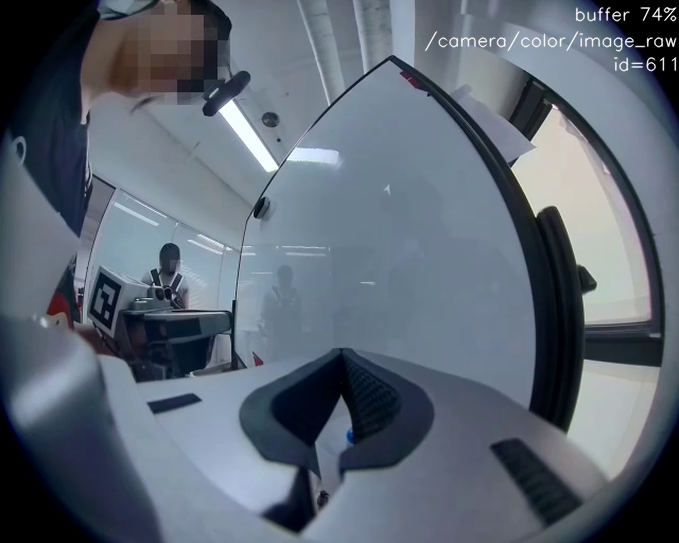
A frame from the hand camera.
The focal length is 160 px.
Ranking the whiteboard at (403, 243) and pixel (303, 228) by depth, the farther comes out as pixel (303, 228).
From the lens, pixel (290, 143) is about 1920 mm away.
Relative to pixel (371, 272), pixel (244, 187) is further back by 2475 mm.
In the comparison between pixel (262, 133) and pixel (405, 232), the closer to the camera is pixel (405, 232).
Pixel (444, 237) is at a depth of 139 mm.
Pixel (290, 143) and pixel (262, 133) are 441 mm apart.
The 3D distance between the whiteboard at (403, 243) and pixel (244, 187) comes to 3590 mm.
